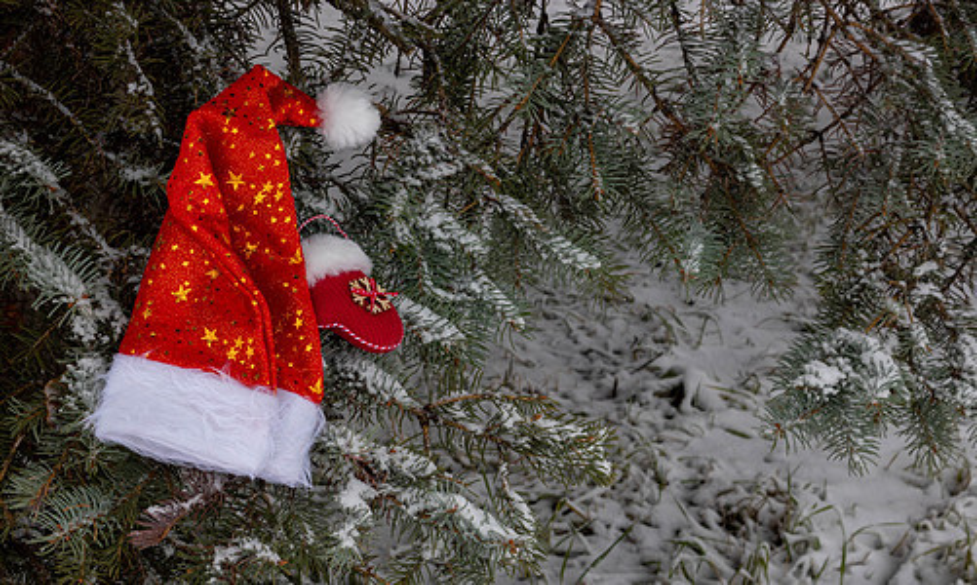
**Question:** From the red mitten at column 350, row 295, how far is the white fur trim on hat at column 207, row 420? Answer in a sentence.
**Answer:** Measured in 3D, the distance from the red mitten at column 350, row 295 to the white fur trim on hat at column 207, row 420 is 17.0 cm.

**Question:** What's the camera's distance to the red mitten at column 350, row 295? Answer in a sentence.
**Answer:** The distance between the lens and the red mitten at column 350, row 295 is 92.1 cm.

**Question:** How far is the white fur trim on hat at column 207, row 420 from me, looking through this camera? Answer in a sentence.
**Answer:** The estimated depth of the white fur trim on hat at column 207, row 420 from the camera is 85.3 cm.

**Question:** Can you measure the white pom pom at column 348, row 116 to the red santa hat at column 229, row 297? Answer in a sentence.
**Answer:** As the crow flies, the white pom pom at column 348, row 116 to the red santa hat at column 229, row 297 is 19.9 cm.

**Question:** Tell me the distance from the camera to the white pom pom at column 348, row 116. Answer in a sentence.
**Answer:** By my estimate, the white pom pom at column 348, row 116 is 92.2 cm from the camera.

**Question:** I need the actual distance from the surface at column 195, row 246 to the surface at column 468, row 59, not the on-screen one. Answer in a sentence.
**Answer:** The surface at column 195, row 246 and the surface at column 468, row 59 sit about 37.6 cm from each other.

